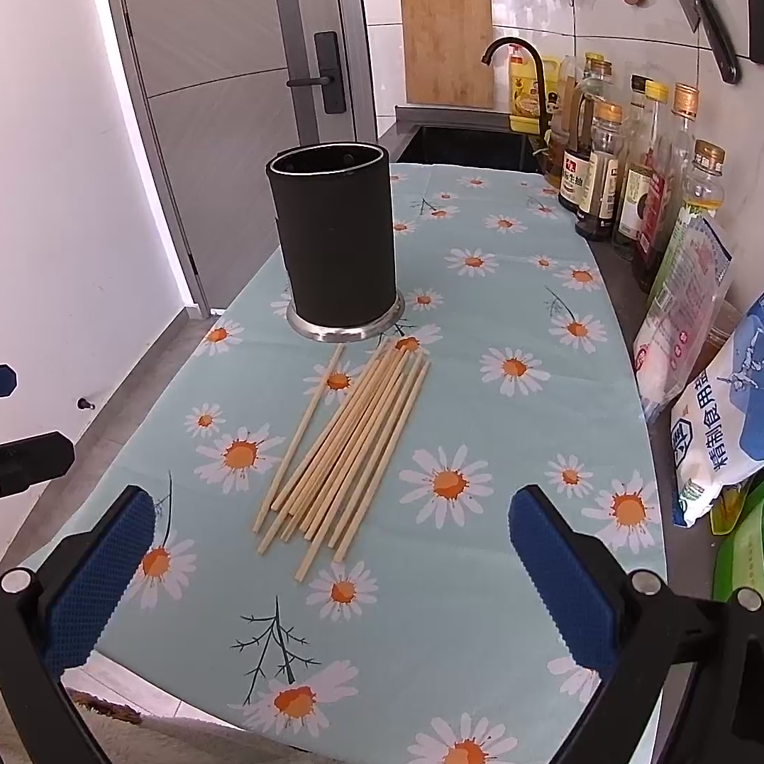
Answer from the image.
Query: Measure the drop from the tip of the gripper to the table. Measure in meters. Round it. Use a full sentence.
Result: The tool tip's height over the table is 0.15 metres.
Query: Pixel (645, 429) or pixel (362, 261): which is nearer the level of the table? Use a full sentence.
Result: Of pixel (645, 429) and pixel (362, 261), pixel (645, 429) is lower.
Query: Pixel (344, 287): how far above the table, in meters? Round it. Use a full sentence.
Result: Measured up from the table, pixel (344, 287) is at 0.05 metres.
